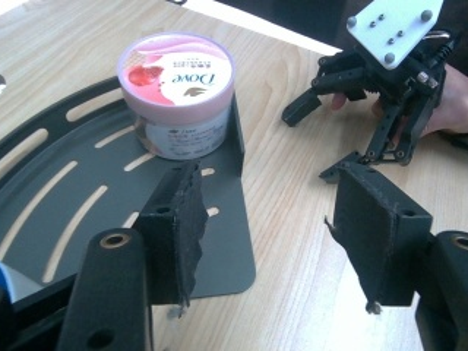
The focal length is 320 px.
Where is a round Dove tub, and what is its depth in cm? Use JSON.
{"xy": [174, 81], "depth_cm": 25.2}
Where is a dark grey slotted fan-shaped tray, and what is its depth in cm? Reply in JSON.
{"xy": [41, 198], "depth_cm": 26.5}
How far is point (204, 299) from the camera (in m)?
0.231
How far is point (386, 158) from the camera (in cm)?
27.0
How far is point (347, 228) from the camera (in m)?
0.099
